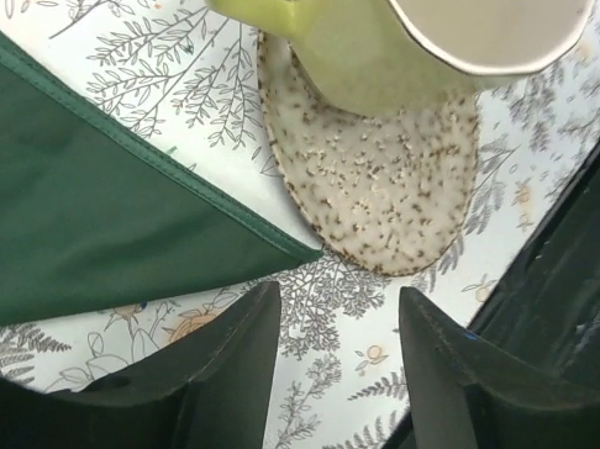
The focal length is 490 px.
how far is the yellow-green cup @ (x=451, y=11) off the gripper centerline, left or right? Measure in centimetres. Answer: 4.0 centimetres to the right
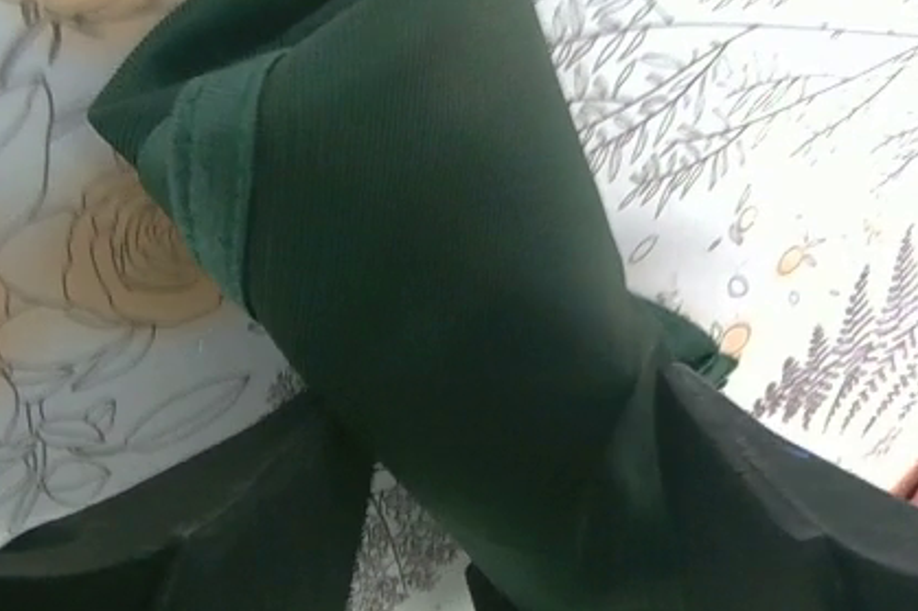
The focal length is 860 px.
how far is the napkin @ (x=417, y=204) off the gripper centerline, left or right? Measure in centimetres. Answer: 1.1 centimetres to the left
